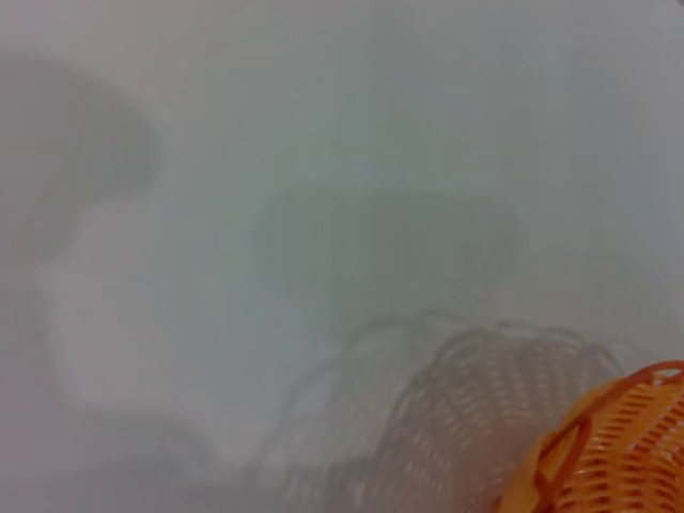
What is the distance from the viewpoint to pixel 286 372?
0.631 feet

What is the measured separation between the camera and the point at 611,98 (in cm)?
33.4

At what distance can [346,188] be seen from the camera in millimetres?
218

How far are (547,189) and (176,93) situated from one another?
6.77 inches

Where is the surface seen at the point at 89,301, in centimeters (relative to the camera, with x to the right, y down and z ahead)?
(-6.1, 1.1, 16.2)

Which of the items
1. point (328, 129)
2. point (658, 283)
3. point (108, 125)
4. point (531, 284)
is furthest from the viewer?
point (658, 283)

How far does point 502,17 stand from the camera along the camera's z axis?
28.9 centimetres

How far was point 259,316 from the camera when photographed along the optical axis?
19.0cm

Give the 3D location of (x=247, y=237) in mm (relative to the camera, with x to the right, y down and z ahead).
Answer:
(-26, -6, 192)

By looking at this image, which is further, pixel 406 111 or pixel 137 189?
pixel 406 111

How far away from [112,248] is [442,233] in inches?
4.84

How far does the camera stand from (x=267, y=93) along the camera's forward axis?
0.673 feet

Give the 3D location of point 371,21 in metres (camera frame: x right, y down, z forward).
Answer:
(0.013, -0.086, 0.238)

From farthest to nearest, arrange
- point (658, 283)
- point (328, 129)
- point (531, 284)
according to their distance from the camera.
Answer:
point (658, 283) > point (531, 284) > point (328, 129)

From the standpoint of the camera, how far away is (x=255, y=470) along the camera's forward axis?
0.594 feet

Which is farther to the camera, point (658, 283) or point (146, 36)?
point (658, 283)

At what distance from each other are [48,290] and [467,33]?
196 millimetres

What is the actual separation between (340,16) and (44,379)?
0.15m

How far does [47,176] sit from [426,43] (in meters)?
0.16

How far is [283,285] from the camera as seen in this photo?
0.20 m

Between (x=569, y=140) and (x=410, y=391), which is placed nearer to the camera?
(x=410, y=391)

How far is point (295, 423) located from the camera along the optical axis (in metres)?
0.19

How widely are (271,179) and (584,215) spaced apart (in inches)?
6.57
